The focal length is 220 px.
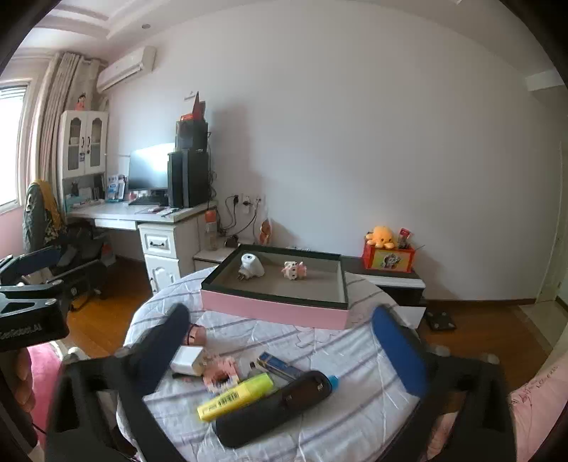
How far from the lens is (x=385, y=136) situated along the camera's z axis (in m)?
1.178

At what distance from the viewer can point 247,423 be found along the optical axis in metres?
0.171

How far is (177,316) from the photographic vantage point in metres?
0.092

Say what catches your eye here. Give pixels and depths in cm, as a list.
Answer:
- box [273,308]: 36.4 cm

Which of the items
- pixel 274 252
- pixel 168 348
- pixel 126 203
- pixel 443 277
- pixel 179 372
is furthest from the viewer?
pixel 126 203

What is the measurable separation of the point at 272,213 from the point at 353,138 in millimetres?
737

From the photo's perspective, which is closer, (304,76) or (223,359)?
(223,359)

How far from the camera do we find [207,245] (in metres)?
1.363

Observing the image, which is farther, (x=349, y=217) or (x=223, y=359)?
(x=349, y=217)

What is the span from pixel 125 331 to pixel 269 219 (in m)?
1.264

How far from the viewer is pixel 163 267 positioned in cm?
116.3

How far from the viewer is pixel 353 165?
128.1 centimetres

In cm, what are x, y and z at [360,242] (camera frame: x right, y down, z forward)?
(54.8, -0.5, 142.7)

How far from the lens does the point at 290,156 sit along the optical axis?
133.7 centimetres

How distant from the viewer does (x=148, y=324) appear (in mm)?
323

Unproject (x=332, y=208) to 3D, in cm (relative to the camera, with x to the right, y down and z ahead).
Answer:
(34.4, -22.7, 139.2)

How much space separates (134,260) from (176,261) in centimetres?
122.5

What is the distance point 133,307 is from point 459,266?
2558 mm
